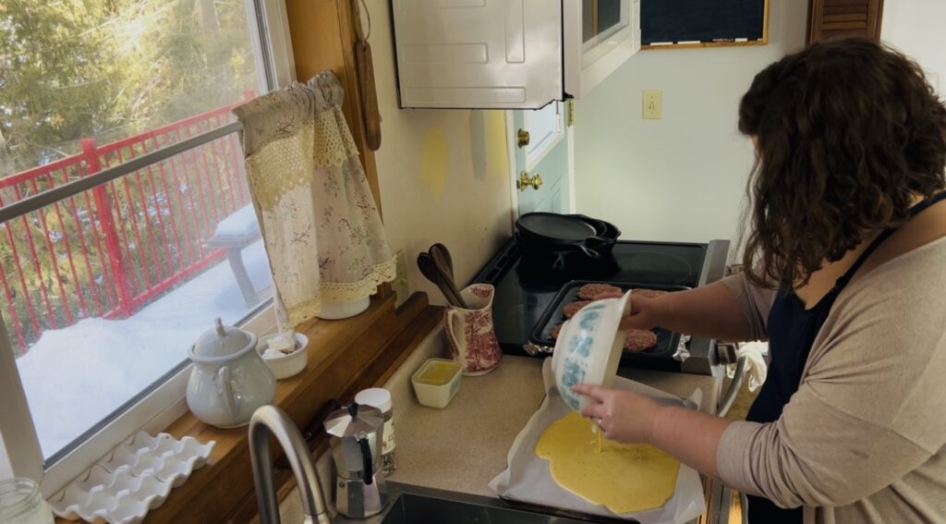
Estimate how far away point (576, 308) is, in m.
1.817
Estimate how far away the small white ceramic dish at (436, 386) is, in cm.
156.0
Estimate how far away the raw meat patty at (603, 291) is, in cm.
189.5
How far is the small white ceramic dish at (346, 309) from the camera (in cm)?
150.4
